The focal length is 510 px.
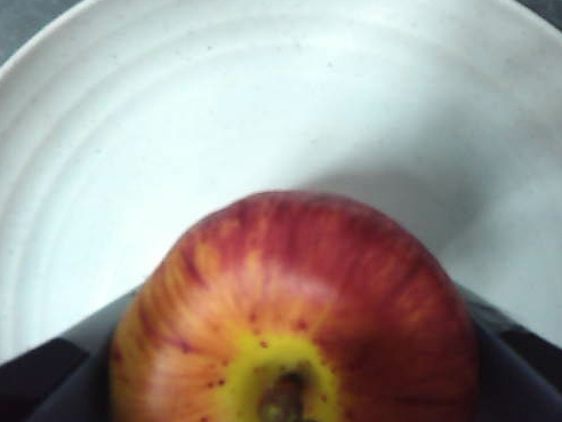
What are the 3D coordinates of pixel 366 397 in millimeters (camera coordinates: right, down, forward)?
(13, 29, 80)

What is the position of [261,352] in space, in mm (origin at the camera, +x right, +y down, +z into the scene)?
(-3, 22, 81)

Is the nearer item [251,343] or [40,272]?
[251,343]

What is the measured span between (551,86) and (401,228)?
0.059m

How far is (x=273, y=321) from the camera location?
0.264 ft

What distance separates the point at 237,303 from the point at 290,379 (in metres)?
0.014

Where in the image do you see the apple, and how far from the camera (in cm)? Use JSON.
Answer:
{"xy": [292, 342], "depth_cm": 8.0}

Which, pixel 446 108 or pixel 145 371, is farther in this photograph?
pixel 446 108

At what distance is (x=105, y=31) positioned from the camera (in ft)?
0.409

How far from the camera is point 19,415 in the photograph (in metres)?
0.074

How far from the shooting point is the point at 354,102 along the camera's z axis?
0.136 metres

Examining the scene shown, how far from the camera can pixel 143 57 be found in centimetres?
12.9

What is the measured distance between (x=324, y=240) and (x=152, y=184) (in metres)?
0.073

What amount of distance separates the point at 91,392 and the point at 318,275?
0.047 m

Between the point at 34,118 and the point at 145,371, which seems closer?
the point at 145,371

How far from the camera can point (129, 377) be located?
87 millimetres

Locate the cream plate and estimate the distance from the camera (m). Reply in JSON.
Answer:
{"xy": [267, 90], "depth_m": 0.137}

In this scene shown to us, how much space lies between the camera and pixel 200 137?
14.1 centimetres

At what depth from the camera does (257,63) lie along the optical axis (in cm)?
13.4
